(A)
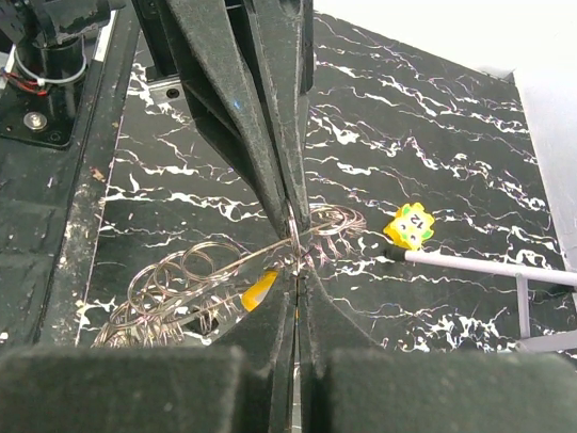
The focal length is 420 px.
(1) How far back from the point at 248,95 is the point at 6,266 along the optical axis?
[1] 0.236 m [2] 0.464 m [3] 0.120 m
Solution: [1] 0.236 m
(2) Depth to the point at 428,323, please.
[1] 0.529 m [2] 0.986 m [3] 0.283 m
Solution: [1] 0.529 m
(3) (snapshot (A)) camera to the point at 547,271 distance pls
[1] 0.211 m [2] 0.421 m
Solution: [2] 0.421 m
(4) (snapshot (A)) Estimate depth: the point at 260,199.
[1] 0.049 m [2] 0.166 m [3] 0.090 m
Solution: [2] 0.166 m
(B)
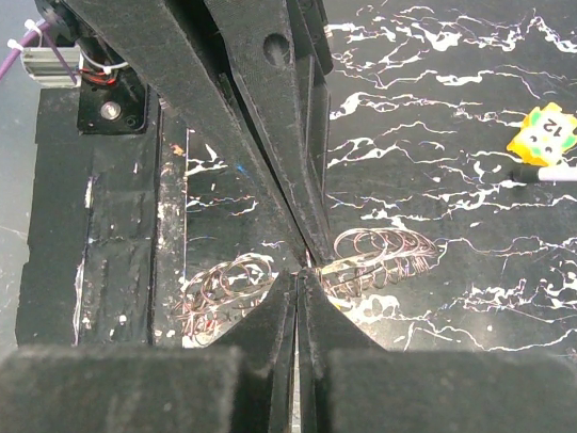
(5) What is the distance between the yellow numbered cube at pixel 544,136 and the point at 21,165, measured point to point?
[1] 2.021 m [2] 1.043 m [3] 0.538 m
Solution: [3] 0.538 m
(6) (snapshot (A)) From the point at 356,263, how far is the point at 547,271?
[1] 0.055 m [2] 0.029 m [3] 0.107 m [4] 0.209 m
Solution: [4] 0.209 m
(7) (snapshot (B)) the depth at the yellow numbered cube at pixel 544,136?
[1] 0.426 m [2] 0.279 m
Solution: [1] 0.426 m
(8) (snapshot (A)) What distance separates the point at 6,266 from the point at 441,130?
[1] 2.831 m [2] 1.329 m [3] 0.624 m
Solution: [3] 0.624 m
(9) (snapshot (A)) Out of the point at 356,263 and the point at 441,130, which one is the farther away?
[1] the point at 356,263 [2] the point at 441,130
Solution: [2] the point at 441,130
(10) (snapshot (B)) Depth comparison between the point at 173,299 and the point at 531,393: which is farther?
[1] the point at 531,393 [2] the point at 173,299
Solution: [2] the point at 173,299
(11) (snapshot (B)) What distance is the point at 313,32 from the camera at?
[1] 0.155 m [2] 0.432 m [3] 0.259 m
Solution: [1] 0.155 m
